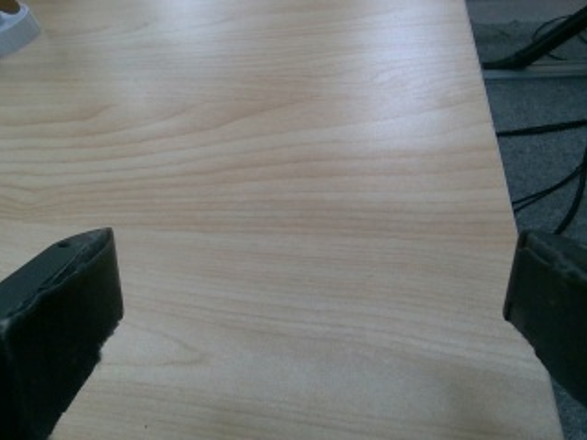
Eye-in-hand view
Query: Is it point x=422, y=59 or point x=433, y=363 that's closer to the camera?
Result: Point x=433, y=363.
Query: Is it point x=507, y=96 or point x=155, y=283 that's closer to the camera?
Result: Point x=155, y=283.
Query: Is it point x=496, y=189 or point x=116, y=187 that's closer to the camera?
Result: Point x=496, y=189.
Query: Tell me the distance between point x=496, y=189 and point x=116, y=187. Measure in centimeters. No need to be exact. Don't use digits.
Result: Sixteen centimetres.
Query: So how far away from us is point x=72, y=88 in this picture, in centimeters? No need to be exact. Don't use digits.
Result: Twenty-four centimetres.
